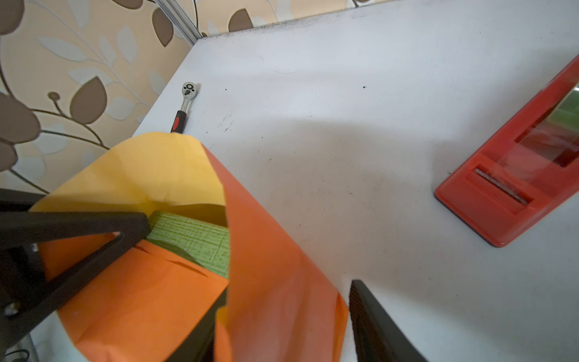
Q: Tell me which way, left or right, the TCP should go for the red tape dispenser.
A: Right
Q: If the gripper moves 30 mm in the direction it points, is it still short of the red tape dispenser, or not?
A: Yes
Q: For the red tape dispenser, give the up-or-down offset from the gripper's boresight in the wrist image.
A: Up 29 mm
